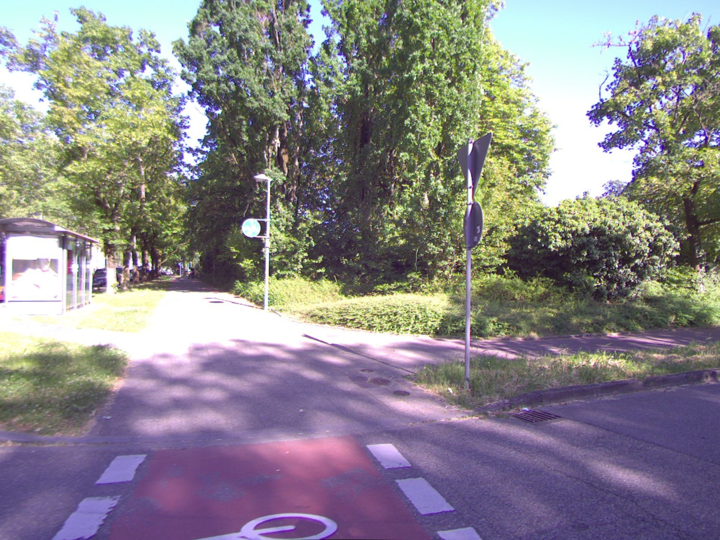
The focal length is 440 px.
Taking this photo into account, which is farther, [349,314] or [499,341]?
[349,314]

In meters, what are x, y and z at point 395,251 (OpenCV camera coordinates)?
(1.39, -0.71, 17.65)

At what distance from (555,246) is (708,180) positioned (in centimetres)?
466

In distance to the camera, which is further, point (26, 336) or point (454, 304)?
point (454, 304)

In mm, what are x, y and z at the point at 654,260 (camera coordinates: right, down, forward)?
(9297, -298, 14319)

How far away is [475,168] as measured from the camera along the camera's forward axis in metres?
5.85

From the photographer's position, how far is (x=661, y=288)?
15141mm

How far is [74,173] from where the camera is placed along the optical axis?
19376 mm

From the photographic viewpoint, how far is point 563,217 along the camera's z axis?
13.5m

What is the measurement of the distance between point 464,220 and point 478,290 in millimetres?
8598

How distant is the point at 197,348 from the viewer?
314 inches

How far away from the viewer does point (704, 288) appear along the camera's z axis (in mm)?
15216

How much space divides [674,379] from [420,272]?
432 inches

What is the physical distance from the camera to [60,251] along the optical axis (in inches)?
508

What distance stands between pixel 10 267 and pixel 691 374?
1619cm

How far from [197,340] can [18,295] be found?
300 inches

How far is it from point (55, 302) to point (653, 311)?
58.6ft

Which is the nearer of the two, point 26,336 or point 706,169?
point 26,336

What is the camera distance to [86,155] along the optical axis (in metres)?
19.5

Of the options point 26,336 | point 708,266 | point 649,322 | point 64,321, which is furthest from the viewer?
point 708,266

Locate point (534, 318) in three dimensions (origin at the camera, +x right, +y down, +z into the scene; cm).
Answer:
(451, 122, 1159)

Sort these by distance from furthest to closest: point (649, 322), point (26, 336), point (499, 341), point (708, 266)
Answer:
point (708, 266) → point (649, 322) → point (499, 341) → point (26, 336)

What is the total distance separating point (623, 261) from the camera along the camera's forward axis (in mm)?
14477
